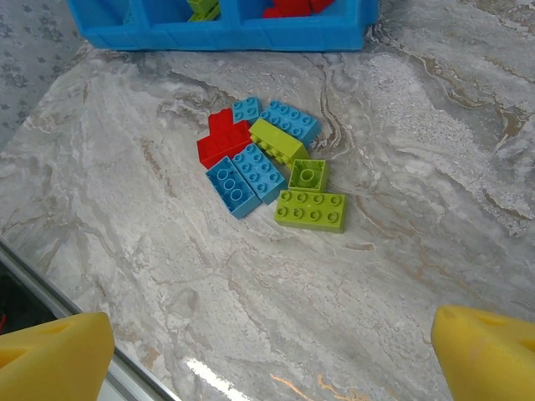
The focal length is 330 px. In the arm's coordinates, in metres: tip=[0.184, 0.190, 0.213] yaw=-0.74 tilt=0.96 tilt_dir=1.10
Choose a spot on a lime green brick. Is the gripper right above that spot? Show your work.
Lime green brick: pixel (302, 209)
Spot straight below the gripper: (361, 349)
Offset right in the picture ≈ -0.035 m
Offset up in the picture ≈ 0.121 m
Picture right, in the arm's axes = (cos(yaw), sin(yaw)) = (cos(-0.74), sin(-0.74)) = (0.738, -0.674)
Picture up, in the arm's axes = (-sin(yaw), cos(yaw)) = (0.674, 0.738)
Move = offset right × picture right + offset up × picture up = -0.035 × (0.738, -0.674) + 0.121 × (0.674, 0.738) = (0.056, 0.113) m
Goal = tip + move = (0.184, 0.190) + (0.056, 0.113) = (0.240, 0.303) m
Length of the move = √(0.056² + 0.113²) = 0.126 m
Lined up (within 0.02 m)? 0.126 ≥ 0.02, so no
